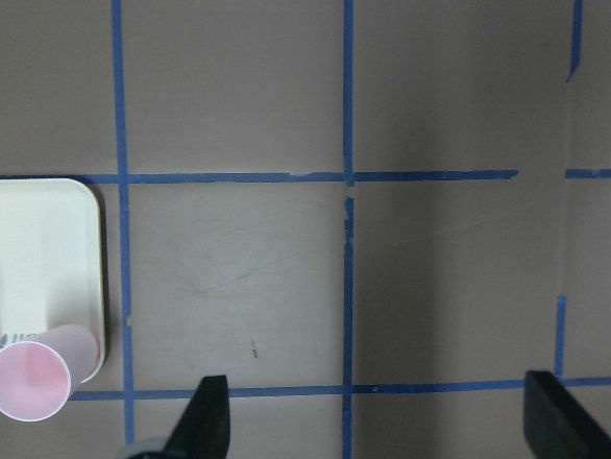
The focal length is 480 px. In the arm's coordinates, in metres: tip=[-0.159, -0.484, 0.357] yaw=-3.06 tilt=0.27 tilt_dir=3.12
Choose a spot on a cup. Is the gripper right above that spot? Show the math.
Cup: pixel (45, 367)
Going straight down, the gripper lands at: (259, 219)
Gap right in the image ≈ -0.210 m
Gap up in the image ≈ -0.124 m
Image right, in the arm's axes = (cos(yaw), sin(yaw)) = (cos(-3.06), sin(-3.06)) = (-0.997, -0.082)
Image up, in the arm's axes = (-sin(yaw), cos(yaw)) = (0.082, -0.997)
Move = gap right * image right + gap up * image up = -0.210 * (-0.997, -0.082) + (-0.124) * (0.082, -0.997) = (0.199, 0.141) m
Goal = tip + move = (-0.159, -0.484) + (0.199, 0.141) = (0.040, -0.343) m
Length of the move = sqrt(0.199^2 + 0.141^2) = 0.244 m
Lined up (within 0.02 m)? 0.244 >= 0.02, so no
